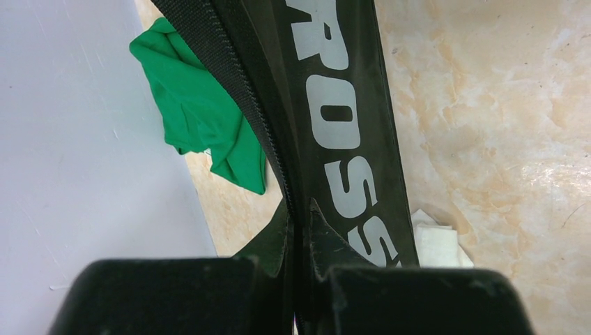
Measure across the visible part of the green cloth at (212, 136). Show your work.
Real size: about 26.6 cm
Opposite edges: (133, 40), (259, 193)
Apparent size = sqrt((259 - 133)^2 + (193 - 40)^2) = 198 px
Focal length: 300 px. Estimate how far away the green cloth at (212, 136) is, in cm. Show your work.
Depth = focal length * real size / apparent size = 300 * 26.6 / 198 = 40.3 cm
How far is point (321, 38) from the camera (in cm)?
17.4
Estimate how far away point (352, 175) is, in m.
0.186
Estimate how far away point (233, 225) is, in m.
0.552
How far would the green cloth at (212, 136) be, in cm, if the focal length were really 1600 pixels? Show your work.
Depth = focal length * real size / apparent size = 1600 * 26.6 / 198 = 214.9 cm
